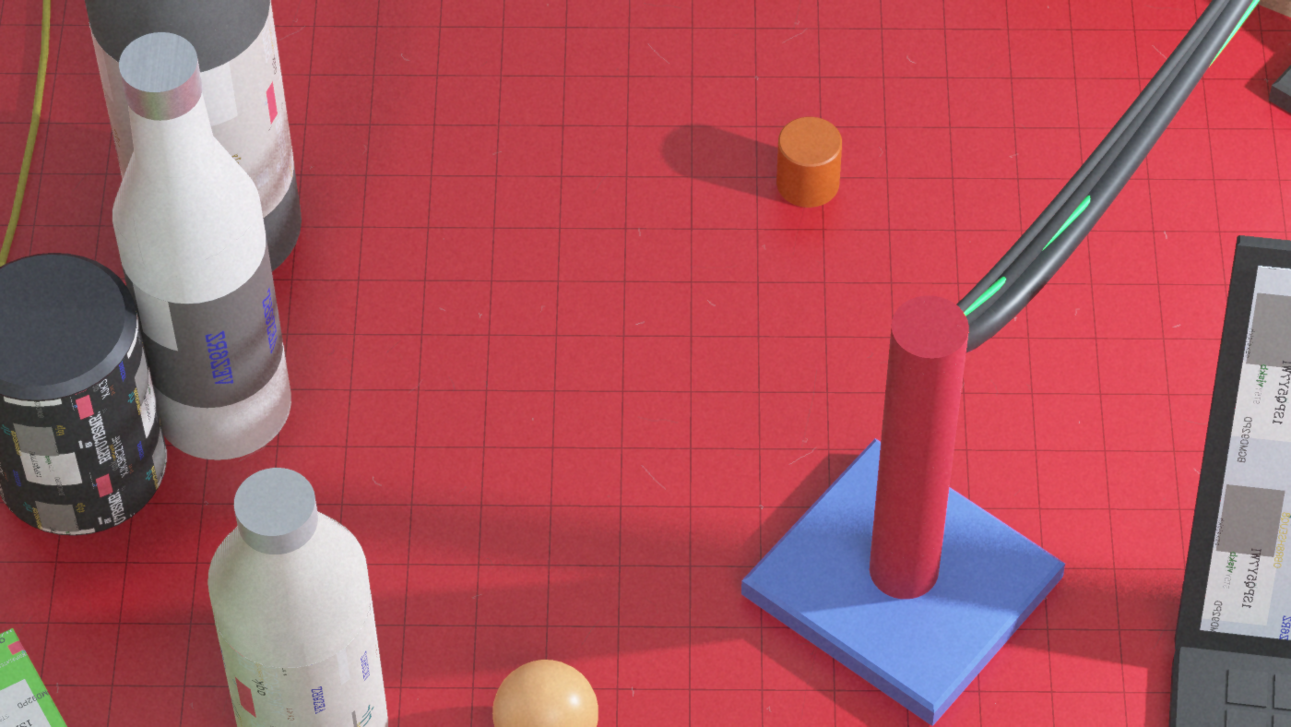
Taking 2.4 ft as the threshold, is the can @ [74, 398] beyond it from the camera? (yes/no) Yes.
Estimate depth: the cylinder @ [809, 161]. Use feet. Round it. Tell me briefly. The camera sees the cylinder @ [809, 161] at a depth of 5 ft.
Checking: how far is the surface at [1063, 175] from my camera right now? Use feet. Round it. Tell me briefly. The distance between the lens and the surface at [1063, 175] is 5 ft.
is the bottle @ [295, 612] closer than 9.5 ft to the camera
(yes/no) Yes.
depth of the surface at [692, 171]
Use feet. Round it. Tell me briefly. Relative to the camera, the surface at [692, 171] sits at a depth of 5 ft.
